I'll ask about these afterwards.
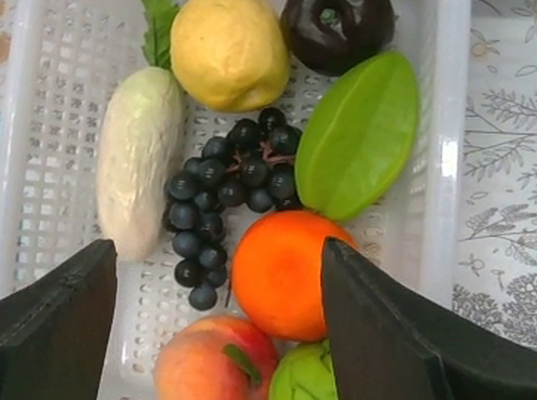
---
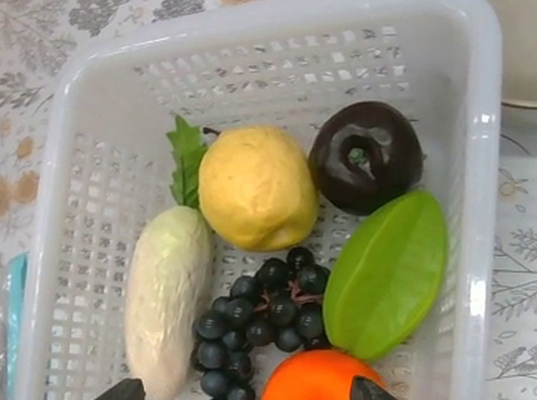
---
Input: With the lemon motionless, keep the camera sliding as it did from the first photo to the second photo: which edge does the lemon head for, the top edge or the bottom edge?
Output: the bottom edge
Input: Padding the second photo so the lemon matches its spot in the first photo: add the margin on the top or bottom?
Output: bottom
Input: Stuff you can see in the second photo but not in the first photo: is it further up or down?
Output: up
